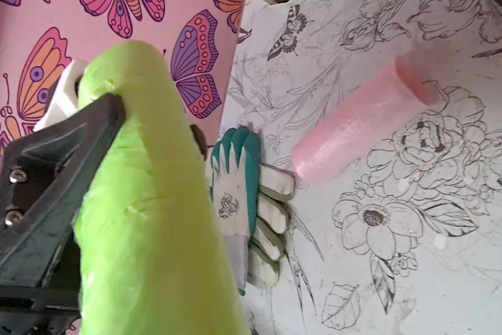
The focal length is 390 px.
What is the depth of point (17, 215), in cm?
16.4
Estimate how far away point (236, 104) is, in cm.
63.8
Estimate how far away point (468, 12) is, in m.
0.341
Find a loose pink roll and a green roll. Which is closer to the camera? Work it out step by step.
Loose pink roll: pixel (359, 128), depth ≈ 36.9 cm
Green roll: pixel (160, 241), depth ≈ 12.1 cm
Comparison: 12.1 < 36.9
Closer: green roll
